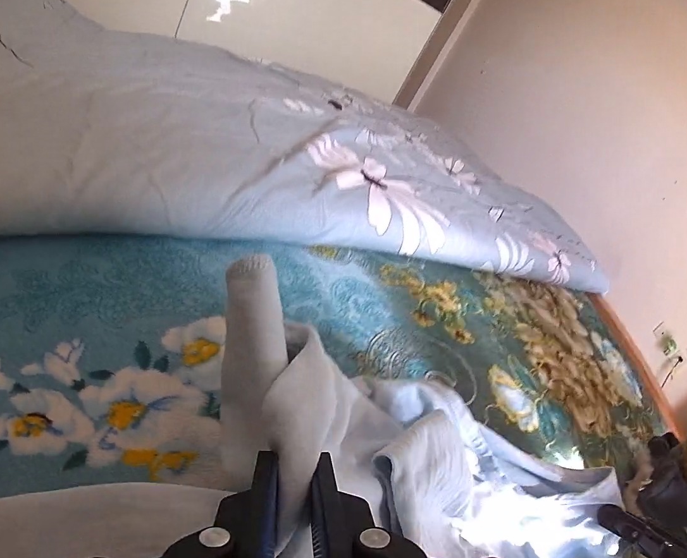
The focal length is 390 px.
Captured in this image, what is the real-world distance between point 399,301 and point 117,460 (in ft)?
1.068

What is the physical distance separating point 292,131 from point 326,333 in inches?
13.49

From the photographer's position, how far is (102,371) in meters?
0.218

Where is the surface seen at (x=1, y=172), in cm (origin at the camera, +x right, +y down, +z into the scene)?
(-28.7, -11.6, 23.4)

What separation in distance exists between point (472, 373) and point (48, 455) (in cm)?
39.2

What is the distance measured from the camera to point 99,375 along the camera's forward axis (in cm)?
21.5

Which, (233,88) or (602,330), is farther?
(602,330)

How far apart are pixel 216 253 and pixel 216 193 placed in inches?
2.27

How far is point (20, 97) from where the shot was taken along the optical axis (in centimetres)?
34.1

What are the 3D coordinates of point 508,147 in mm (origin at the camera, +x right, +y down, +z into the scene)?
(1188, -981, 2505)

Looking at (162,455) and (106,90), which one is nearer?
(162,455)

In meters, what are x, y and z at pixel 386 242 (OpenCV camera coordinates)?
(0.052, -0.045, 0.467)

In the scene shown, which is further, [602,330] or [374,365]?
[602,330]

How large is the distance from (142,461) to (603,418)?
625 millimetres

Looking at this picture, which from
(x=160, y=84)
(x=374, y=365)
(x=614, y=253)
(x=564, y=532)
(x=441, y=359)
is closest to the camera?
(x=564, y=532)

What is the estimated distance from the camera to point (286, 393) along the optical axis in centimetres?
11.4

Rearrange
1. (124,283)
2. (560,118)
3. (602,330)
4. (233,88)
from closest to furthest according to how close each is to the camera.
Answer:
(124,283), (233,88), (602,330), (560,118)

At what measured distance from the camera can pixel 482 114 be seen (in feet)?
8.844

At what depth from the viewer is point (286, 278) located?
37.1cm

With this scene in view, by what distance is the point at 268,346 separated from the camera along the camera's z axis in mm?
128

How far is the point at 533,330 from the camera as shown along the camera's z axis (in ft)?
1.845

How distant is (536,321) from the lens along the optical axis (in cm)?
59.2

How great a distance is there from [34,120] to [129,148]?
0.142 m
